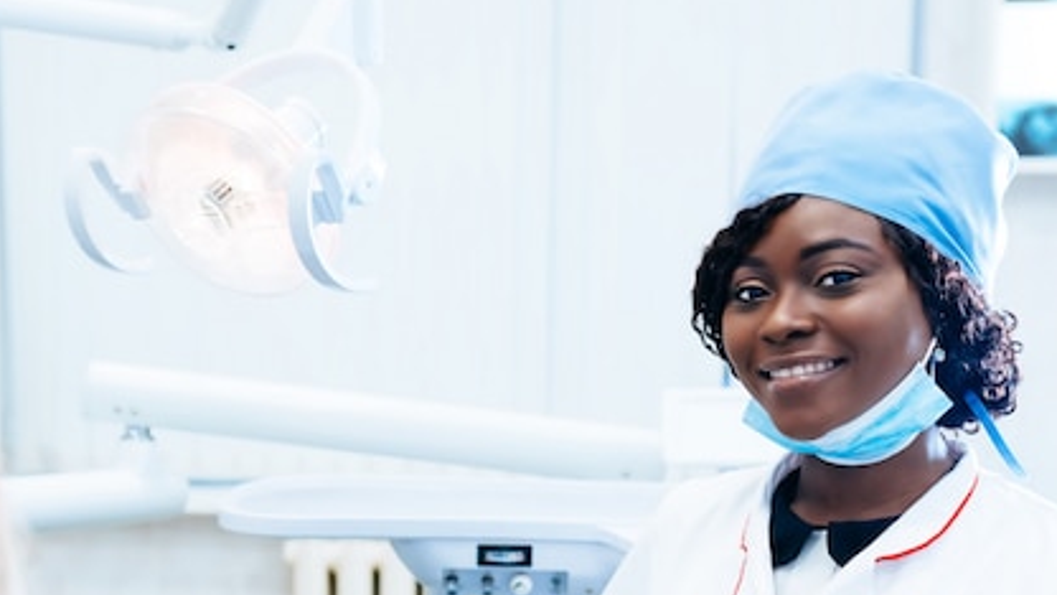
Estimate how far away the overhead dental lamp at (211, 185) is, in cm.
105.1
